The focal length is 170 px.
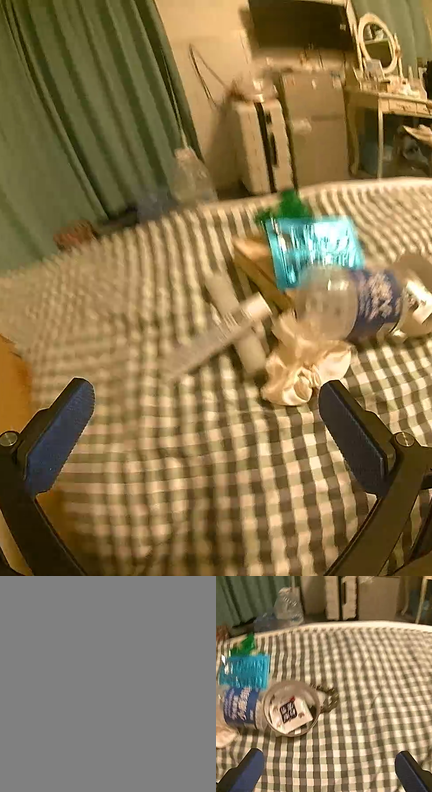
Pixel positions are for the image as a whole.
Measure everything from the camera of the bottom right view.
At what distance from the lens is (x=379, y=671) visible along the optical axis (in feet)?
1.02

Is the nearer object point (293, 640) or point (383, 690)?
point (383, 690)

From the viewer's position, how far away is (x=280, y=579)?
1.66 metres

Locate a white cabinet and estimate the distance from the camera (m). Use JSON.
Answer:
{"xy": [376, 586], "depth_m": 1.361}

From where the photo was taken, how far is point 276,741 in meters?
0.24

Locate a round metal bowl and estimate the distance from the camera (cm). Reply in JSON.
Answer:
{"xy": [292, 707], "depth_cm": 26.3}

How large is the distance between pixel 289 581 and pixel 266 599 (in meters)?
0.34

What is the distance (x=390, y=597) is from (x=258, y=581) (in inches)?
55.82

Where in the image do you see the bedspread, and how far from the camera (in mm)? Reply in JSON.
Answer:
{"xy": [387, 696], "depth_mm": 276}

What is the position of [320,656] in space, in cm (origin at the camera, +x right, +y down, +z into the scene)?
(-0.7, -5.6, 34.5)

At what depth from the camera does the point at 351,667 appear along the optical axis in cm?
32.1

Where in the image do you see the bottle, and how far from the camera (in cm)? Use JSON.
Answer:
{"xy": [240, 707], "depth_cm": 21.9}

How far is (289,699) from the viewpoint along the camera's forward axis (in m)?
0.27

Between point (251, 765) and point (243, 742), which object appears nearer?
point (251, 765)

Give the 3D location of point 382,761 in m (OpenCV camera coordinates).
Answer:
(0.079, 0.105, 0.211)

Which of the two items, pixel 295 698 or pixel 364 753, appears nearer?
pixel 364 753

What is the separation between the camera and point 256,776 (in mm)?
86

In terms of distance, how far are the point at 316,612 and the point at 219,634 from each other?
1.08 m

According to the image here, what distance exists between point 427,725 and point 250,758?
252mm

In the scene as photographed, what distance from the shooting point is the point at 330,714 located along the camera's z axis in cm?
26.9

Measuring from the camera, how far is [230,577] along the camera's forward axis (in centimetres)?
150.8
